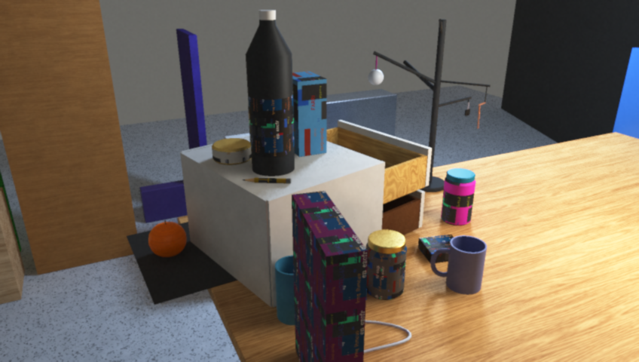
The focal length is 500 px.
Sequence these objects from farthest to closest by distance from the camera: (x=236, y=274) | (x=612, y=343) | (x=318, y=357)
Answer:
(x=236, y=274), (x=612, y=343), (x=318, y=357)

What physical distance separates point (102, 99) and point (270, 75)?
6.329 feet

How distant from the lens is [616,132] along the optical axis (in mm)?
2031

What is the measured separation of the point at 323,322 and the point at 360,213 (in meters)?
0.45

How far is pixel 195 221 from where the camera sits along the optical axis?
45.94 inches

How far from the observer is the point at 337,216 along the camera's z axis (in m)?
0.69

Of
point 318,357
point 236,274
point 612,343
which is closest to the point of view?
point 318,357

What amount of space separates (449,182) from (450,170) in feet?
0.13

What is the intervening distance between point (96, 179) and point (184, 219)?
62.41 inches

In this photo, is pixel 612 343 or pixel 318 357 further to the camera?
pixel 612 343

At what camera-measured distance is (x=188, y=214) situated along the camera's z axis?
3.898 feet

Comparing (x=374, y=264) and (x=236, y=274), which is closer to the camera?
(x=374, y=264)

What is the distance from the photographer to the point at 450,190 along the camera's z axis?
1.26m

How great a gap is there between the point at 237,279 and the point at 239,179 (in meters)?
0.23

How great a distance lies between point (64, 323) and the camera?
2355 millimetres

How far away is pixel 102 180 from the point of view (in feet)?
8.83

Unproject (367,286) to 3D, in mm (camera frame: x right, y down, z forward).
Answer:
(97, 214, 1016)

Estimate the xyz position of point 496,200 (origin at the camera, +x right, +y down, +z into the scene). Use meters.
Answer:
(0.507, 0.055, 1.440)

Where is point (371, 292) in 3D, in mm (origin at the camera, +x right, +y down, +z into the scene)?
(105, 224, 1007)

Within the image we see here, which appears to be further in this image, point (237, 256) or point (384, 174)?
point (384, 174)

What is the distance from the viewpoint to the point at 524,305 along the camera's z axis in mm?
989

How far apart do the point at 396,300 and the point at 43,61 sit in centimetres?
216.4

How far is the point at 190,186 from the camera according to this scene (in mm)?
1139
